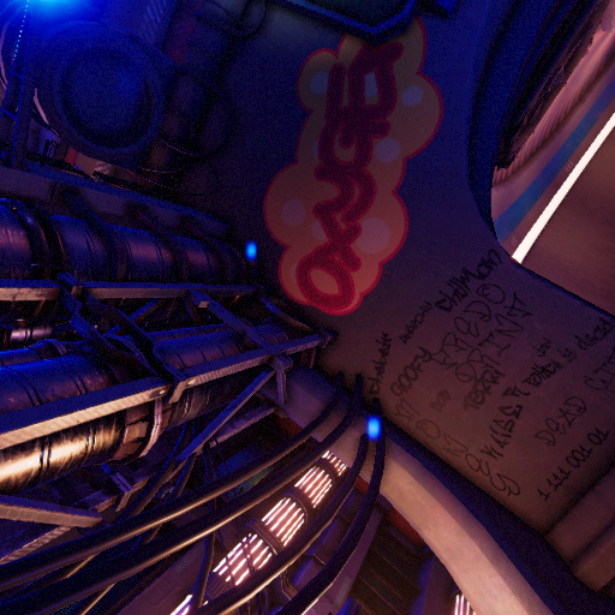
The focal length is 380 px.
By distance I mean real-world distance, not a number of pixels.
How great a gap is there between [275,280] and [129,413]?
661 centimetres

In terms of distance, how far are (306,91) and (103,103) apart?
4820 mm

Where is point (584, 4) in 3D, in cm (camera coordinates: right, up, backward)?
(845, 923, -1235)

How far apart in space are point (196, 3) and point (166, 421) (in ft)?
49.4

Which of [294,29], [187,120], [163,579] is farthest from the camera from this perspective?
[187,120]

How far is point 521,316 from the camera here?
828cm

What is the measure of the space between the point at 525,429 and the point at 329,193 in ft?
23.5

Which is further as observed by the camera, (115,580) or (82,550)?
(82,550)

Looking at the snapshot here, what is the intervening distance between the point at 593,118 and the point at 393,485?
1727 inches

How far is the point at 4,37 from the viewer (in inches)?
342

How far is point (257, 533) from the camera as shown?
7619mm

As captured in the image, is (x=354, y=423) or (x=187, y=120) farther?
(x=187, y=120)

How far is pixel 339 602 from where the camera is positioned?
7.83 m

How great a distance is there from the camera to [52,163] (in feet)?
26.4

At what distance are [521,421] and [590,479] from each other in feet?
5.49

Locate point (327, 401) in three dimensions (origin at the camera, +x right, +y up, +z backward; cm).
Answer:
(43, -212, -848)

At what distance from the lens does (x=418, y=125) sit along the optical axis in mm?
9038

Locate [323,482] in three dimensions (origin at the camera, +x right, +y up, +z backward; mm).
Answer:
(431, -4786, -10244)

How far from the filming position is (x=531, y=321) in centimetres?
822

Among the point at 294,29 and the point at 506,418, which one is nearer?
the point at 506,418

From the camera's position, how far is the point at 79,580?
9.09 feet

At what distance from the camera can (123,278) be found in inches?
252

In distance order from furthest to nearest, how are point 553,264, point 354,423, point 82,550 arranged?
point 553,264 > point 354,423 > point 82,550
